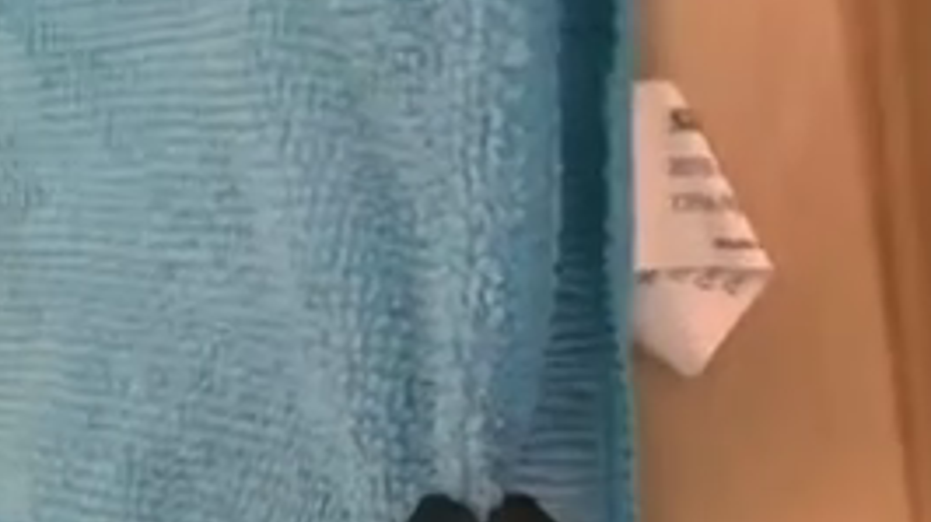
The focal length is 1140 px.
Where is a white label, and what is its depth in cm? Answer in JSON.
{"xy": [691, 275], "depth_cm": 12.8}
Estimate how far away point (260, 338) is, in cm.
14.1
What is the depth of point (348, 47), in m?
0.128
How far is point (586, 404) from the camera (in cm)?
13.2
